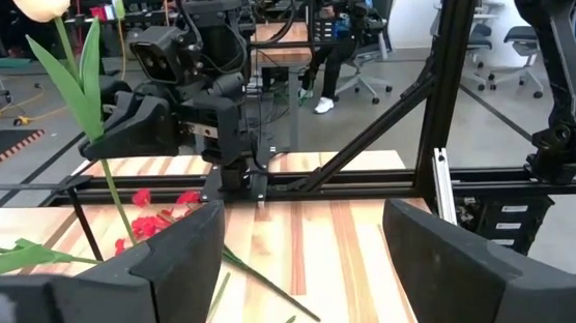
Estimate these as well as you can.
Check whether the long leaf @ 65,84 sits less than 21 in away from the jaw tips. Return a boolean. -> True
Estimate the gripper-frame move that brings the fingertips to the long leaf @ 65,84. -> Left 6.7 in; up 0.8 in; forward 6.3 in
